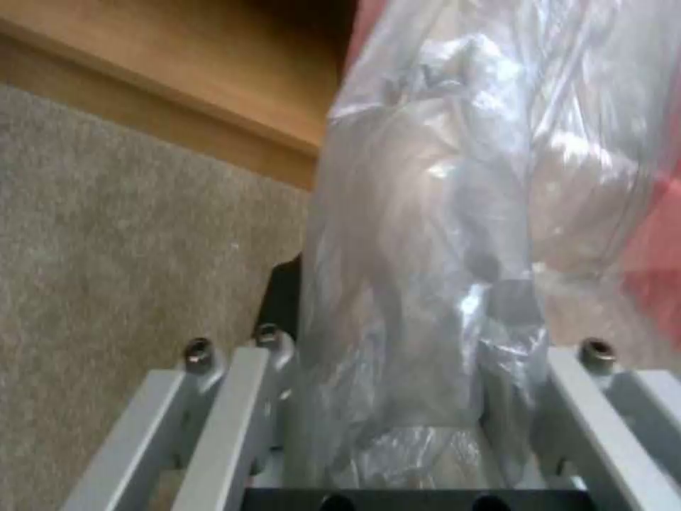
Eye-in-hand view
### Say the depth of the spot at pixel (x=189, y=97). I need it in mm.
The camera is 377 mm from the spot at pixel (x=189, y=97).

